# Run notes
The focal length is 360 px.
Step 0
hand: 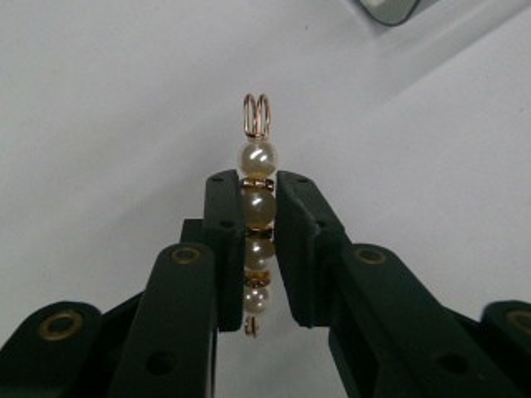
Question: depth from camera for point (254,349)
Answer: 13.8 cm

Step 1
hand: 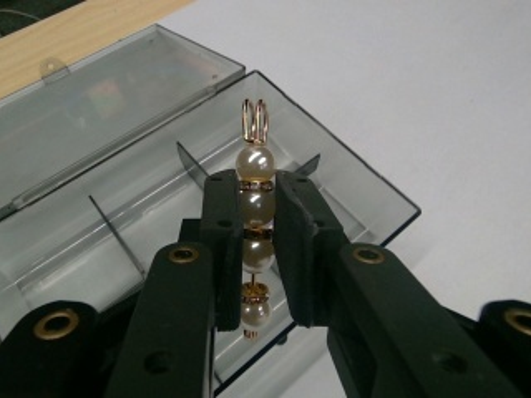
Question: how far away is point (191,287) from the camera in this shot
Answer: 6.4 cm

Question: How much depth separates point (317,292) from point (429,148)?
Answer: 16.6 cm

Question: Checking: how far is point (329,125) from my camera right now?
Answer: 25.5 cm

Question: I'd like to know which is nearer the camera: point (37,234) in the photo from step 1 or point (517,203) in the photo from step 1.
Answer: point (37,234) in the photo from step 1

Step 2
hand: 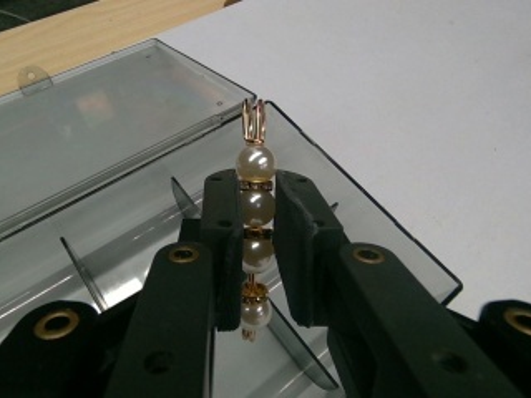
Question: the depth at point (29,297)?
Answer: 16.0 cm

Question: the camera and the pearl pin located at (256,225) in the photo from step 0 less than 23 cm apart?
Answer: yes

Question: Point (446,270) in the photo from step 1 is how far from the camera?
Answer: 21.2 cm

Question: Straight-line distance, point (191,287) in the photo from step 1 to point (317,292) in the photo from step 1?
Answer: 3.4 cm

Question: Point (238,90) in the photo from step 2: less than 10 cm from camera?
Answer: no

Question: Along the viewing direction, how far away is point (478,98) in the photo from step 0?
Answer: 15.2 cm

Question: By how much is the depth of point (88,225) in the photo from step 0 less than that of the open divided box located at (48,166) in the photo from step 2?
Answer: 3.1 cm

